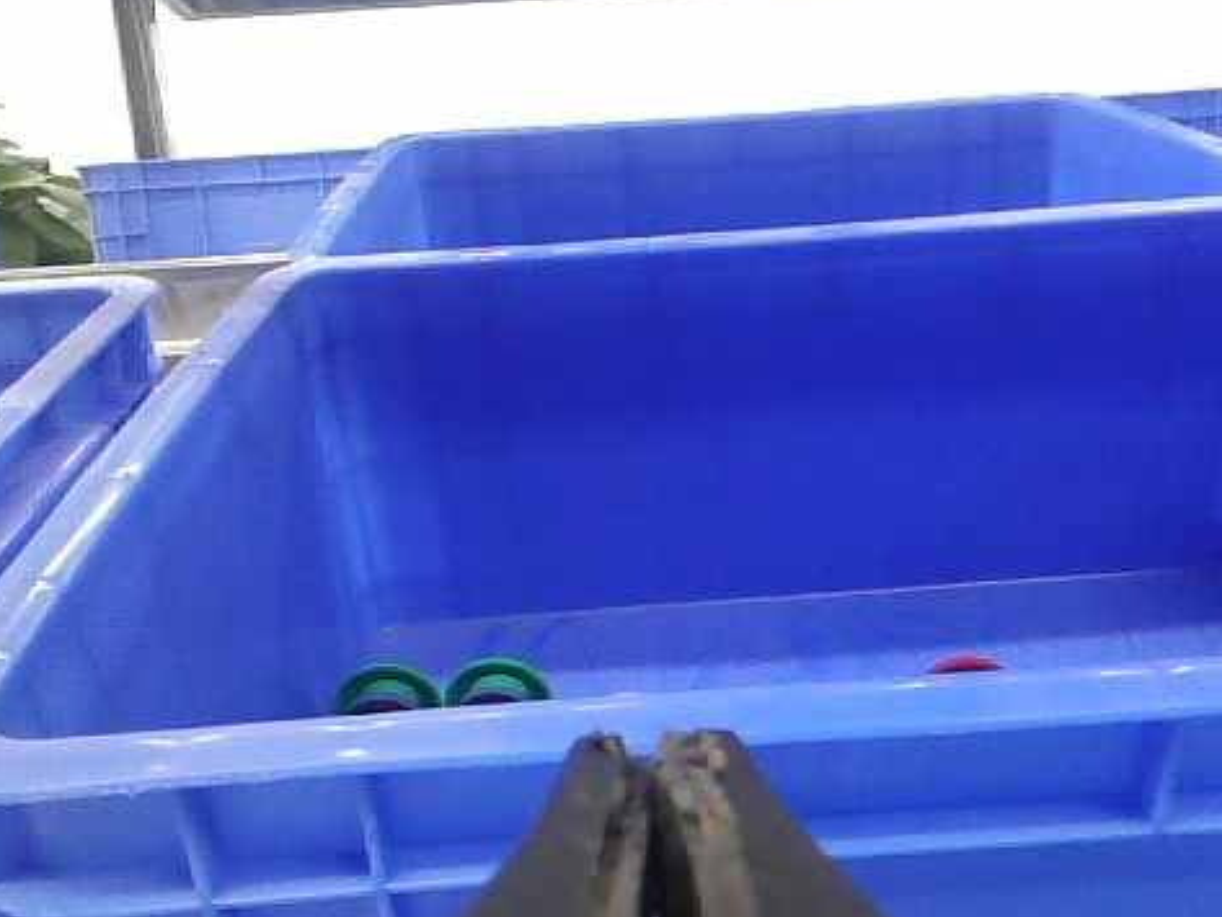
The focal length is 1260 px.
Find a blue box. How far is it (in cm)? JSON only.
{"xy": [642, 179], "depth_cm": 79.4}
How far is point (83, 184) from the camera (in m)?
1.478
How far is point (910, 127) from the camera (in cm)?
78.8
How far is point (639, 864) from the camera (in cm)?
9.8
